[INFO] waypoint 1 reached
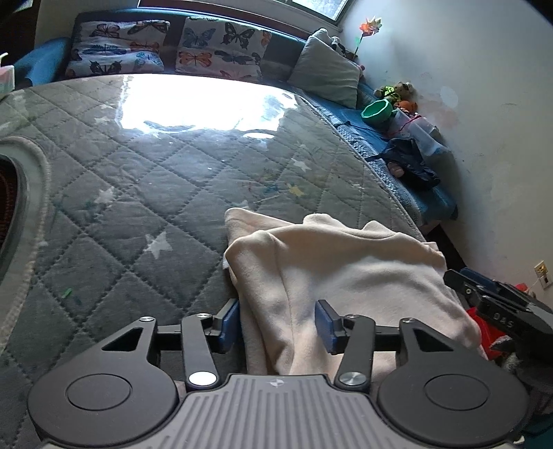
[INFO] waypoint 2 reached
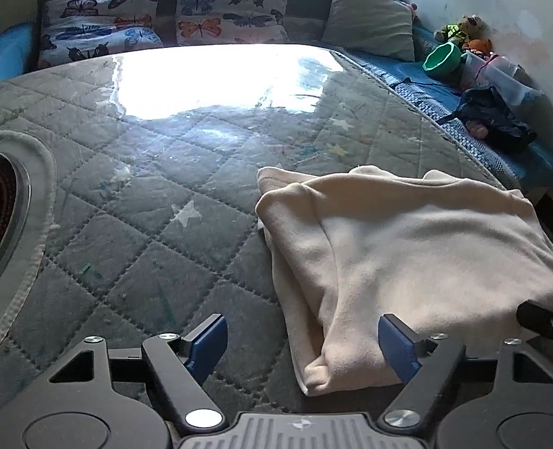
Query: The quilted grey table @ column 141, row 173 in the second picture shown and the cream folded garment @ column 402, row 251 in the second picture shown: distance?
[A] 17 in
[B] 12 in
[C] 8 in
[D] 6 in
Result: [C] 8 in
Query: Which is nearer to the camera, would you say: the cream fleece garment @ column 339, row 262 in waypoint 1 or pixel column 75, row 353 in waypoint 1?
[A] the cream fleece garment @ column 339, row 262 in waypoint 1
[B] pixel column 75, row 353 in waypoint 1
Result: [B] pixel column 75, row 353 in waypoint 1
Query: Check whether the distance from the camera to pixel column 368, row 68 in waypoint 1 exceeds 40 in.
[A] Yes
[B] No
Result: [A] Yes
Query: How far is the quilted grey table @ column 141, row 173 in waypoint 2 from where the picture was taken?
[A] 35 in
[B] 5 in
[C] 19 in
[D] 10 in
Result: [D] 10 in
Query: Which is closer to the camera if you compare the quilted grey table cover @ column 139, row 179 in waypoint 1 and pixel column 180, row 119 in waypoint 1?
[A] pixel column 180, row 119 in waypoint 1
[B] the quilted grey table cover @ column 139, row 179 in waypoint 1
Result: [B] the quilted grey table cover @ column 139, row 179 in waypoint 1
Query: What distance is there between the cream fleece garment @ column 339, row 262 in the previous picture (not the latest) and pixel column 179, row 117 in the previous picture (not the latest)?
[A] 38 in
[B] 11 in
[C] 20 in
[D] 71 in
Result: [B] 11 in
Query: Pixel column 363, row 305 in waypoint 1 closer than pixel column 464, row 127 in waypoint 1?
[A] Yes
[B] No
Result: [A] Yes
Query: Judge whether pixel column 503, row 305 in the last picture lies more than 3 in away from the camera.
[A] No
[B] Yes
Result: [B] Yes
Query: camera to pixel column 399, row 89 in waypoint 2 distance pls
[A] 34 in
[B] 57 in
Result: [B] 57 in
